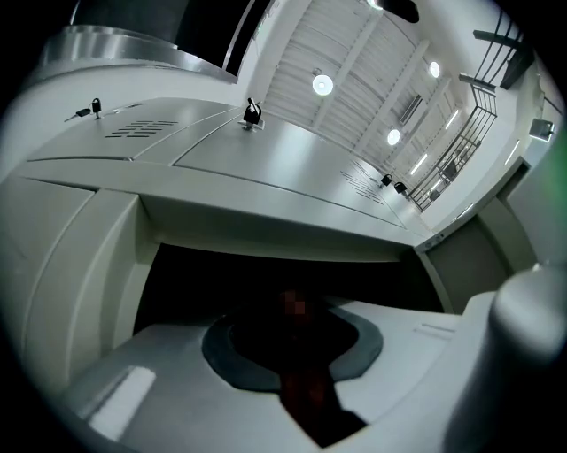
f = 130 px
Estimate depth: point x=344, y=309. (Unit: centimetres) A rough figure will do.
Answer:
6 centimetres
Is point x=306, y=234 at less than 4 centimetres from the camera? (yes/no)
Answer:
no
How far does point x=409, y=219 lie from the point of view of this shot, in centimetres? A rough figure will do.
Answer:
22 centimetres
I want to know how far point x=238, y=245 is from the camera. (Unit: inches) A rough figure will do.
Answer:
3 inches
